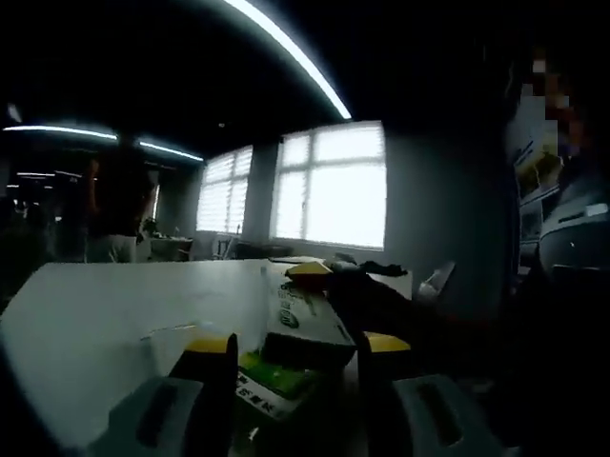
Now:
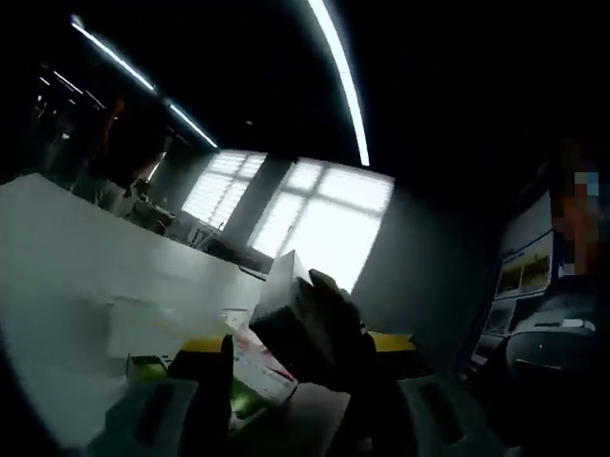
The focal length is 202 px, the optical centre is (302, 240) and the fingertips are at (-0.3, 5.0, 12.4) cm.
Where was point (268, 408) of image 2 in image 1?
[318, 383]
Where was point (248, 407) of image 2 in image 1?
[298, 385]
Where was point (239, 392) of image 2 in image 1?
[288, 373]
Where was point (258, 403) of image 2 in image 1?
[308, 380]
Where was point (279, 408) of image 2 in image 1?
[334, 379]
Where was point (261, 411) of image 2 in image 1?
[312, 388]
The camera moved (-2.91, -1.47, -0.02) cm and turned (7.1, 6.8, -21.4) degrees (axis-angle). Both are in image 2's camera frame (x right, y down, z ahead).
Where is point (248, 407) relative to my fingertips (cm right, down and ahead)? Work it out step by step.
In image 1: (298, 385)
Lens distortion: too large to triangulate
Depth by eye ~ 16.3 cm
Right of the camera ~ -6.1 cm
Down from the camera ~ 18.7 cm
From the fingertips = (right, down, depth) - fingertips = (-6.1, 18.7, 16.3) - (-0.3, 5.0, 12.4) = (-5.8, 13.7, 3.9) cm
Is that point where the fingertips would close? no
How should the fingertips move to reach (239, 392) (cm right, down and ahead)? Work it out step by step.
In image 1: (288, 373)
Lens distortion: too large to triangulate
Depth by eye ~ 18.3 cm
Right of the camera ~ -7.5 cm
Down from the camera ~ 18.3 cm
From the fingertips = (right, down, depth) - fingertips = (-7.5, 18.3, 18.3) - (-0.3, 5.0, 12.4) = (-7.2, 13.3, 5.9) cm
Is that point where the fingertips would close? no
